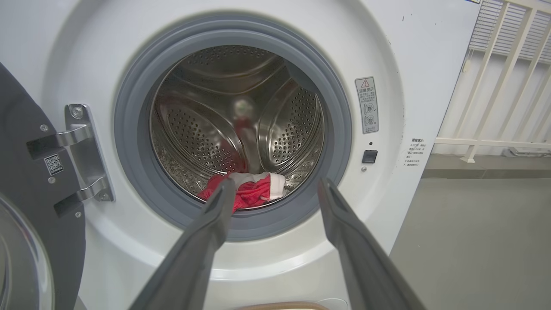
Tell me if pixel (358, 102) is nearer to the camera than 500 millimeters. yes
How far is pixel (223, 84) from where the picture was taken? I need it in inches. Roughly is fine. 23 inches or so.
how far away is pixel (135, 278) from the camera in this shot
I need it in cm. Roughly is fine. Maybe 36 centimeters.
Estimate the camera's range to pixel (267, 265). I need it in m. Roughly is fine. The depth is 0.41 meters.
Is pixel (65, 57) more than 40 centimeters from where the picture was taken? no
